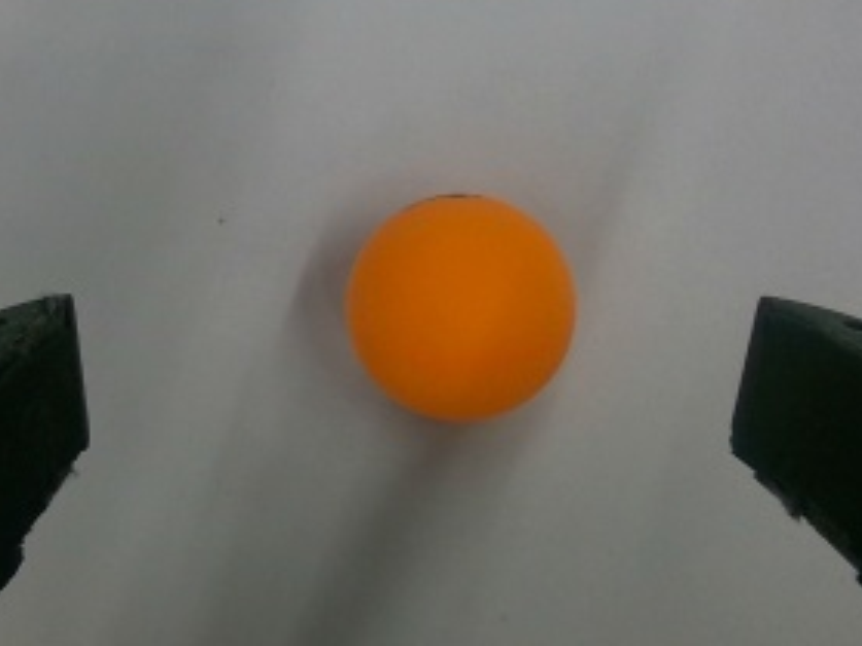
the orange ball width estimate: 1.6 in
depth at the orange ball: 4.4 in
